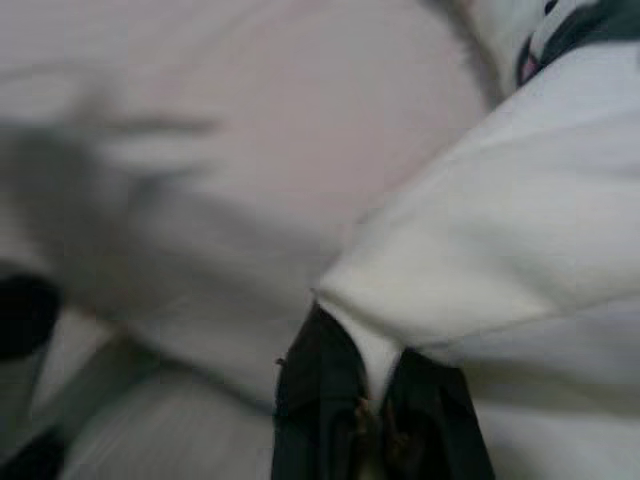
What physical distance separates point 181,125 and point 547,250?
9.61 inches

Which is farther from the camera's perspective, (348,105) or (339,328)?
(348,105)

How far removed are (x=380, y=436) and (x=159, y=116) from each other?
0.850 ft

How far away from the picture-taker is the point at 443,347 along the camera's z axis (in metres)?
0.07

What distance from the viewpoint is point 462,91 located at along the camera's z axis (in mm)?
245

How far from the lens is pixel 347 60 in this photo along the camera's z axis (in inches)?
11.21

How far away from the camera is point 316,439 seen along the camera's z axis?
2.44 inches

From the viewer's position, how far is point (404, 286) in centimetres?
7.1

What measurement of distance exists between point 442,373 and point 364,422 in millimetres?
15

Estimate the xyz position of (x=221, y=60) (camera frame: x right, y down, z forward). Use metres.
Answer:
(-0.074, -0.132, 0.309)

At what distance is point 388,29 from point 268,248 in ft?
0.65

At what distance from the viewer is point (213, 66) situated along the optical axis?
0.999 feet

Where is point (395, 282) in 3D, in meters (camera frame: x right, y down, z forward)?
(0.013, 0.008, 0.071)

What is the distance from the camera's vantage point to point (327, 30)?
12.54 inches

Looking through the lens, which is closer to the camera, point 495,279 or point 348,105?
point 495,279

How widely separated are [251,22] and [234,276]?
0.23m

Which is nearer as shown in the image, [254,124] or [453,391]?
[453,391]

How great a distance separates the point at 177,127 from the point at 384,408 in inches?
9.39

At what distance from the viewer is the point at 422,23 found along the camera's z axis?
306 millimetres

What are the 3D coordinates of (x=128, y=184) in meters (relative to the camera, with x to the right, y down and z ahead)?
(-0.124, -0.032, 0.266)

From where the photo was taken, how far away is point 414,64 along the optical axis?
0.889 feet
